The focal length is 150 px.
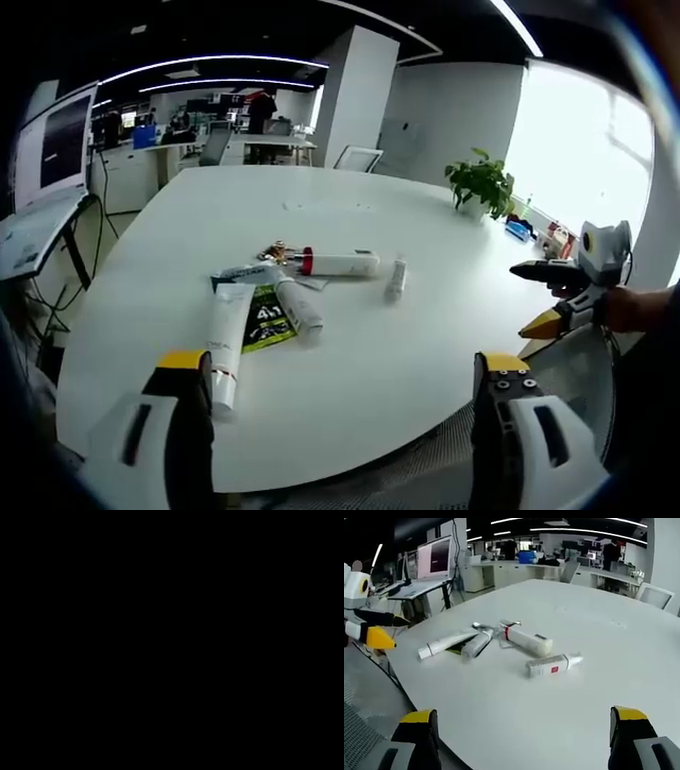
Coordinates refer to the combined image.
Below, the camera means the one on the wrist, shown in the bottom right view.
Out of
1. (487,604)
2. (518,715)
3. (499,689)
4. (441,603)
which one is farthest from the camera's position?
(441,603)

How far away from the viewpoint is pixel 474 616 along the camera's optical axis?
23.12 inches

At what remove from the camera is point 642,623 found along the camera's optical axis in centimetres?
48.0

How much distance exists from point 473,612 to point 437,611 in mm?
1655

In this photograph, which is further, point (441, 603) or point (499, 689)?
point (441, 603)

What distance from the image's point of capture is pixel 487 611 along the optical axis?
2.050 feet

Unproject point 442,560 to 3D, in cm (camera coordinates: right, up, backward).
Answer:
(-37.2, 43.6, -66.1)

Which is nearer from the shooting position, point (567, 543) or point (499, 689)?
point (499, 689)

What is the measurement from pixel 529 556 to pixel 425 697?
9.482ft

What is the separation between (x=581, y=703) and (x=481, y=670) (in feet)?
0.702

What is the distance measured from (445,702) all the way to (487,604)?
53.3cm

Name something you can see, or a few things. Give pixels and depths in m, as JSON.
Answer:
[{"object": "long tube", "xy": [445, 645], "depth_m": 0.393}]

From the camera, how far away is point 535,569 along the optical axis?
2672 millimetres

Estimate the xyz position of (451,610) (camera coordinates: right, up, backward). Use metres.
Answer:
(-0.290, 0.159, -0.680)

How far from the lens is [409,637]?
491 mm

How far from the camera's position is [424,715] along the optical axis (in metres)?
0.087

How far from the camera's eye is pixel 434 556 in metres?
0.675

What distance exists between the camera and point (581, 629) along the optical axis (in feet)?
1.480
